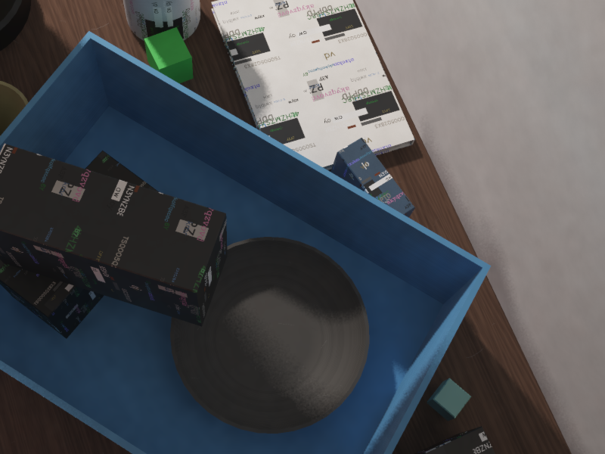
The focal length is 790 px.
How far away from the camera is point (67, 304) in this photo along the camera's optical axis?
63.3 centimetres

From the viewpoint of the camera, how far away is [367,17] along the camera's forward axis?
48.36 inches

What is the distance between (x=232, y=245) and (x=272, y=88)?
0.18 m

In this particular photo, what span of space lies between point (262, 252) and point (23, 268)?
202mm

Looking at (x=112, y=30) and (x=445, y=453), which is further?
(x=112, y=30)

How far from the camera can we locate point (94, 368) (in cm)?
68.1

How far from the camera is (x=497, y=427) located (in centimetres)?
70.1

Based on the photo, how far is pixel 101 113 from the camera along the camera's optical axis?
75.9 centimetres

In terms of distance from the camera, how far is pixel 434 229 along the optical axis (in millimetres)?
759

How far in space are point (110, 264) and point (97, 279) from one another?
0.05 meters

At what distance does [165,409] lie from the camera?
675 millimetres

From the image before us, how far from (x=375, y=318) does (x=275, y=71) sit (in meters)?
0.26

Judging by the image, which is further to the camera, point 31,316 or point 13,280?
point 31,316

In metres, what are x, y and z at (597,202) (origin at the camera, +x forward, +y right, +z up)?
(0.806, 0.299, 0.025)

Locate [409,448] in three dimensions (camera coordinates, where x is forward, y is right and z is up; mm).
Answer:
(687, 93, -192)

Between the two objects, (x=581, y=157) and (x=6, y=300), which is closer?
(x=6, y=300)

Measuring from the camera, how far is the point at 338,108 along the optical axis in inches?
30.64
